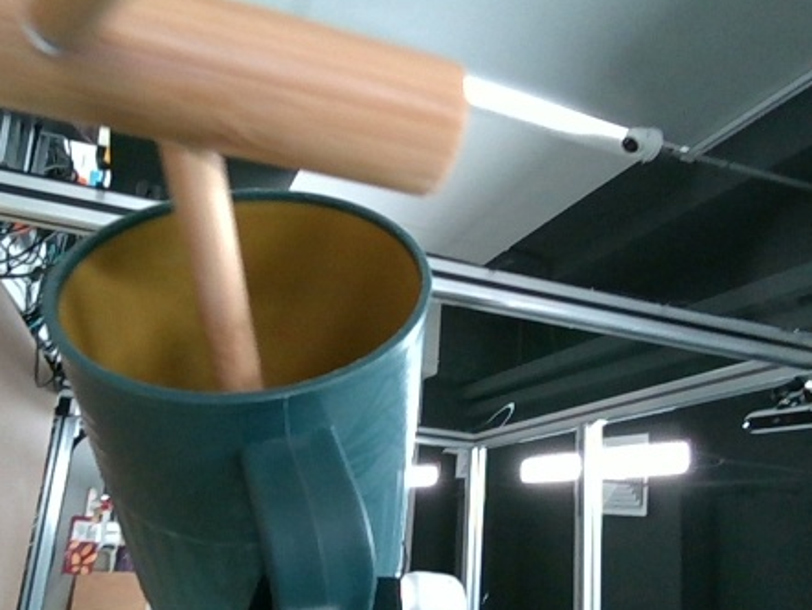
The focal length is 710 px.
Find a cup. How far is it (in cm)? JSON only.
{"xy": [276, 482], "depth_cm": 12.9}
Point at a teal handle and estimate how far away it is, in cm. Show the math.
Location: (307, 506)
Edge pixels: (273, 592), (373, 575)
Apparent size = sqrt((373 - 273)^2 + (592 - 575)^2) = 101 px
True size: about 1.8 cm
Distance = focal length * true size / apparent size = 710 * 1.8 / 101 = 12.7 cm
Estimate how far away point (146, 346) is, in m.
0.182
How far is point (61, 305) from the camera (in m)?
0.147
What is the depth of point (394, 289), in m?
0.181
